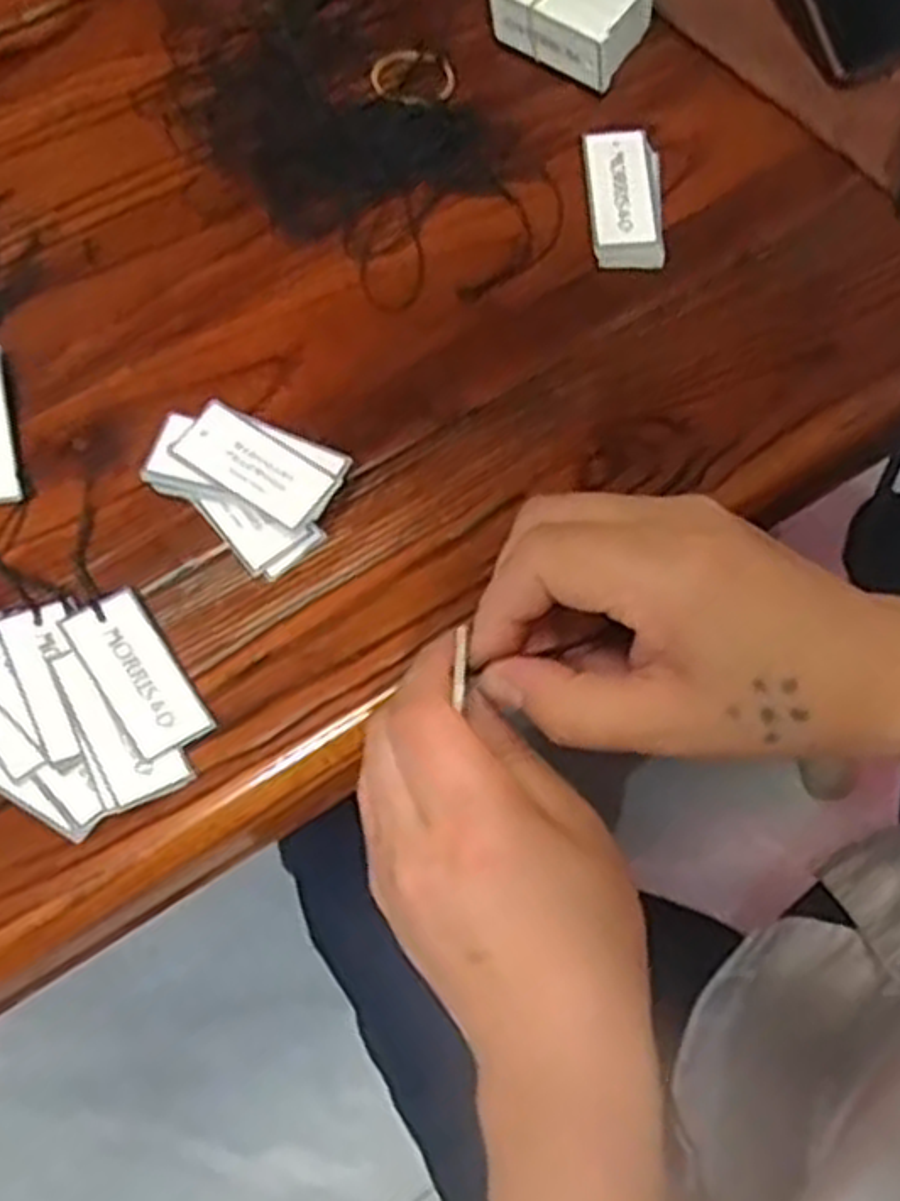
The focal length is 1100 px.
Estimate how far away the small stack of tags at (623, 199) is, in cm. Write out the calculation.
Edges: (618, 130), (630, 270)
Real size ≈ 5.6 cm
Apparent size = sqrt((630 - 618)^2 + (270 - 130)^2) = 141 px
Distance from the camera = focal length * real size / apparent size = 1100 * 5.6 / 141 = 43.7 cm
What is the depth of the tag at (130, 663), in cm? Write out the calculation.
Edges: (94, 605), (184, 747)
Real size ≈ 5.6 cm
Apparent size = sqrt((184 - 94)^2 + (747 - 605)^2) = 168 px
Distance from the camera = focal length * real size / apparent size = 1100 * 5.6 / 168 = 36.7 cm
